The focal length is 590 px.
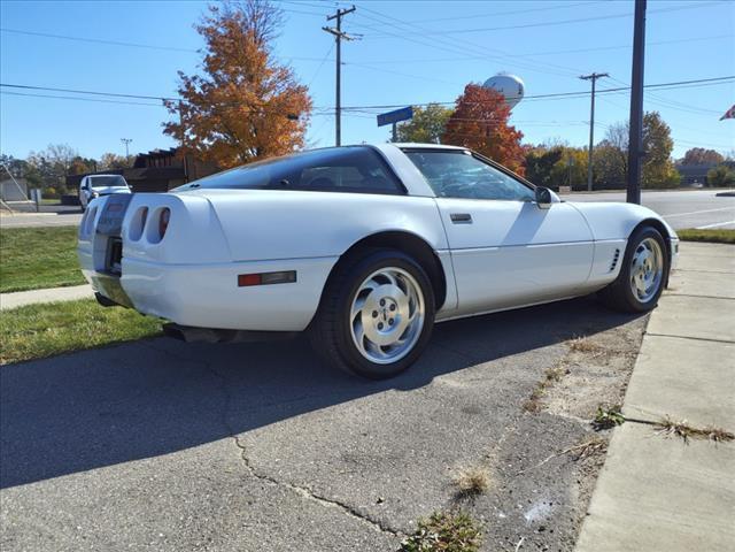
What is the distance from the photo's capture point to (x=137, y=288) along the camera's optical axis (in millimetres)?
3055

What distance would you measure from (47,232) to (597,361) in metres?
12.2

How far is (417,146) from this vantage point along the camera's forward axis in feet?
13.0

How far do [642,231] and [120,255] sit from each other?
3.93 meters

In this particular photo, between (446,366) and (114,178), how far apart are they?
91.1ft

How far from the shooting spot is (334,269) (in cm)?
322

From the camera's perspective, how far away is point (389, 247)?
11.4 ft

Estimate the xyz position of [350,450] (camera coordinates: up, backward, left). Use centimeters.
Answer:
(-75, -256, 7)

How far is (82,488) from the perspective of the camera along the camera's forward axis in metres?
2.34

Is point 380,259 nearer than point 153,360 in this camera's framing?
Yes

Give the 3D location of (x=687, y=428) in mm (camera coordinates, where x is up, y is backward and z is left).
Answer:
(-670, -2607, -1408)

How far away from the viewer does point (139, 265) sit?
118 inches

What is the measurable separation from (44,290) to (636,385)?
271 inches

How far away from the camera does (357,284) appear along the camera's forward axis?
3188mm

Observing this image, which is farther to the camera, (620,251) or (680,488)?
(620,251)

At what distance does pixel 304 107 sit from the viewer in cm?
2478

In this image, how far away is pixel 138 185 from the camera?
149ft

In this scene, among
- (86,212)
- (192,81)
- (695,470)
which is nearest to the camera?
(695,470)

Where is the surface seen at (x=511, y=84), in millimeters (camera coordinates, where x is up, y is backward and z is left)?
(15524, -48094, -11701)

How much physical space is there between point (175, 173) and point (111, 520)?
4224cm

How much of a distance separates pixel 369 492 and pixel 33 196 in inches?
1430

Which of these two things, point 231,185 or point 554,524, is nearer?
point 554,524

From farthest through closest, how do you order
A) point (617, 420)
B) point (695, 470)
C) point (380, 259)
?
1. point (380, 259)
2. point (617, 420)
3. point (695, 470)
